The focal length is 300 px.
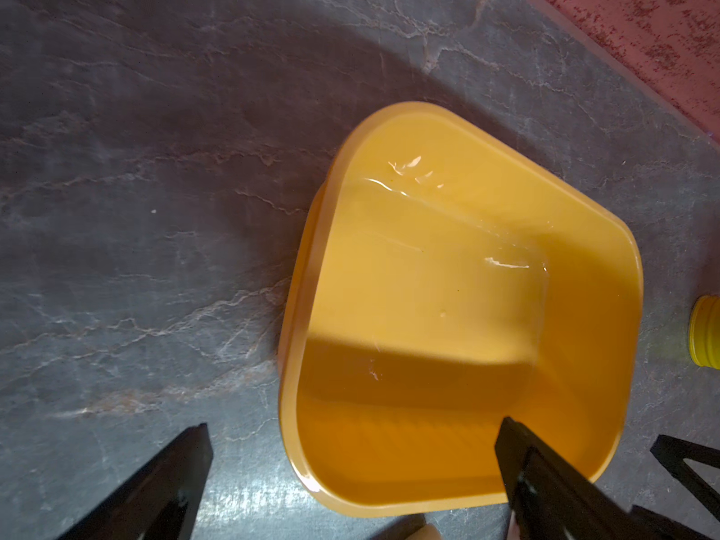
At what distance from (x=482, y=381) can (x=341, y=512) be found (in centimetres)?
15.7

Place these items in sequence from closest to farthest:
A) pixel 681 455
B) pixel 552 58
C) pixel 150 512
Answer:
1. pixel 150 512
2. pixel 681 455
3. pixel 552 58

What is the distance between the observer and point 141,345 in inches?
5.59

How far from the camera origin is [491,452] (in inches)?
7.80

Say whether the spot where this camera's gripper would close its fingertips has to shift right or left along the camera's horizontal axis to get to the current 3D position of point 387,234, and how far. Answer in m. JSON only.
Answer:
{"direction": "right", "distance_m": 0.019}

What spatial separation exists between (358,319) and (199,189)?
11.0 centimetres

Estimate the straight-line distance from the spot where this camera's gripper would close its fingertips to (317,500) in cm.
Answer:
4.0

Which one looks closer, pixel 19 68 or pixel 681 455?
pixel 19 68

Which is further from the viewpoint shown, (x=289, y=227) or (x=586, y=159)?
(x=586, y=159)

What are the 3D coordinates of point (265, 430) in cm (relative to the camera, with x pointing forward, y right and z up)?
(16.9, -5.3, -8.4)

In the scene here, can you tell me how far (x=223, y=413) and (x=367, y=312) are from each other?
0.10 meters

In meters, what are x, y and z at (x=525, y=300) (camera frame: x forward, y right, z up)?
(0.256, 0.137, -0.024)

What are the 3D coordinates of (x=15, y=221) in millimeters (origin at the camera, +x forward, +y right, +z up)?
(121, -141, 19)

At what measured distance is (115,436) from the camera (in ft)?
0.46

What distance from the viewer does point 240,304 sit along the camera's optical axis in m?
0.16

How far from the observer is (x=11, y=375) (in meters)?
0.12

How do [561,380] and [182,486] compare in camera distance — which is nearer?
[182,486]

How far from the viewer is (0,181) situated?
119mm

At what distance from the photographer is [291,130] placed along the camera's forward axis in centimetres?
17.0

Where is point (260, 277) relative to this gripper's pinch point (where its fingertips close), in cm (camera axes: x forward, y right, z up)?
(7.0, -5.3, 4.6)

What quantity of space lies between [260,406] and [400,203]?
5.50 inches

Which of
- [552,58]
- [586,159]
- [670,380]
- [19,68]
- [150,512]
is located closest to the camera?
[150,512]

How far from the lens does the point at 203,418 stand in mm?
155

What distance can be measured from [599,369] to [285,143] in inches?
10.43

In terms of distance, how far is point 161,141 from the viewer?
0.468ft

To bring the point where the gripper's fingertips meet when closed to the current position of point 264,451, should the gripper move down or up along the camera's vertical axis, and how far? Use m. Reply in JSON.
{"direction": "down", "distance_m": 0.045}

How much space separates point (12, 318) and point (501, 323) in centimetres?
28.4
